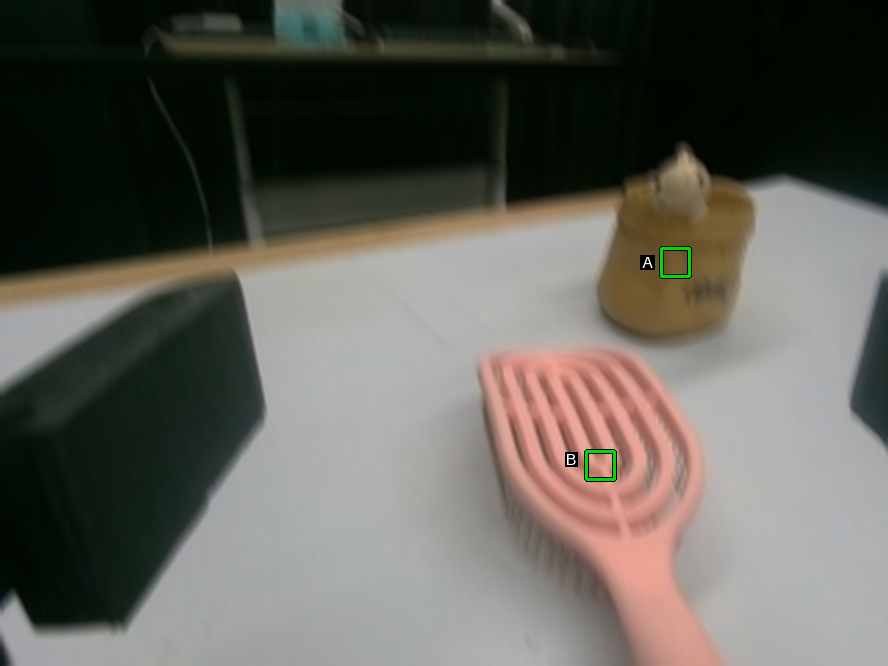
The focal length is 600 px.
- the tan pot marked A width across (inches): 3.0
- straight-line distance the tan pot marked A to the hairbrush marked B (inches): 6.1
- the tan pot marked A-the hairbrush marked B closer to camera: hairbrush
